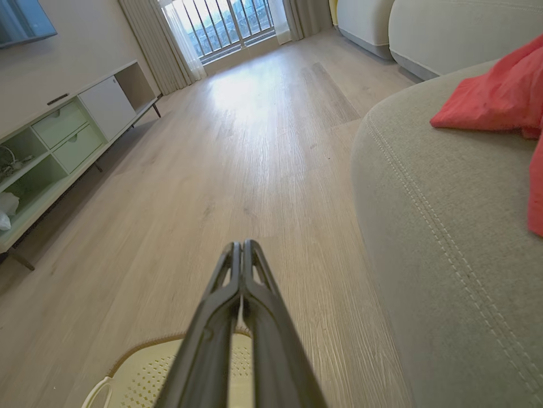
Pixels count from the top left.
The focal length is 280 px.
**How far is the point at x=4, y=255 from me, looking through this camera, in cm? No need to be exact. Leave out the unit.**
129

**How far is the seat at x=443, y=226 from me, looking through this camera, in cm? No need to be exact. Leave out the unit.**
24

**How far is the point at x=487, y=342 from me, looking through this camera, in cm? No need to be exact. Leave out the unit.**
18

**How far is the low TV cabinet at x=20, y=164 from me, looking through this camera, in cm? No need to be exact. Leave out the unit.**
118

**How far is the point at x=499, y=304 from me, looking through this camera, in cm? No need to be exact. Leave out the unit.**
19

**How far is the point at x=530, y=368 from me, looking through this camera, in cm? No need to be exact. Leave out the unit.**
16

